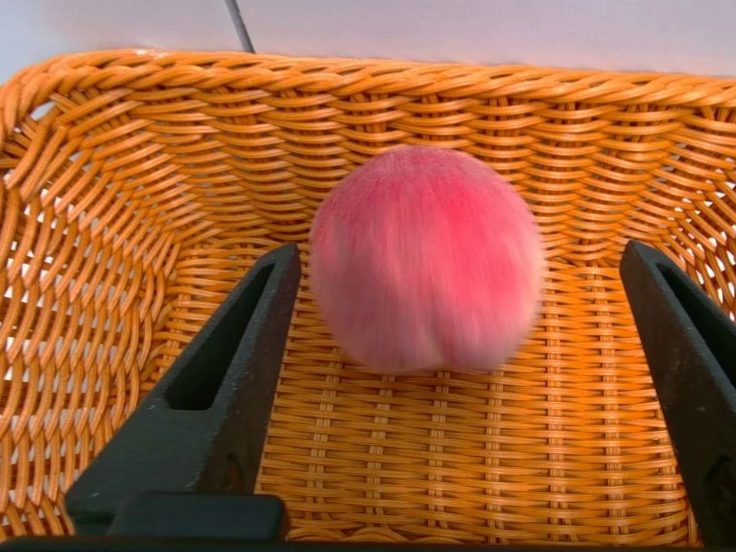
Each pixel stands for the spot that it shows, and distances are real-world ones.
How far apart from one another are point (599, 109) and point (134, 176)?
18.3 cm

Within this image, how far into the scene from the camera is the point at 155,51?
190 mm

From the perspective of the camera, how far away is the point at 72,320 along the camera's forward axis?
19.4 centimetres

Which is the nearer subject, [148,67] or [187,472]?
[187,472]

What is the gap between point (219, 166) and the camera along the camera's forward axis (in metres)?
0.211

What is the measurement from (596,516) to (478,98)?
0.164m

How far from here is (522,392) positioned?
20.4 centimetres

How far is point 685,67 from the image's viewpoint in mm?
168

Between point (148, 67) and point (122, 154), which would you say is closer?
point (148, 67)

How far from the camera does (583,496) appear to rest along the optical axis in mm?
186

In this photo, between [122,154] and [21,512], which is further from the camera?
[122,154]

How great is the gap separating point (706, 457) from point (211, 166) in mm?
197

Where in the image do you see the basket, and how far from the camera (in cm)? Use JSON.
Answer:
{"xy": [73, 230], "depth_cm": 19.6}

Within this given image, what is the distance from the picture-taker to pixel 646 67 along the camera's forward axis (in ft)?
0.559

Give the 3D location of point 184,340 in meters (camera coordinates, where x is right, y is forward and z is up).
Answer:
(-0.080, 0.226, -0.029)

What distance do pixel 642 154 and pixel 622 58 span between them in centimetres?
3.6

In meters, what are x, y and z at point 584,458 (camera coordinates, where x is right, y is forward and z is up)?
(0.087, 0.192, -0.074)

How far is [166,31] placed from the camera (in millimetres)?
184
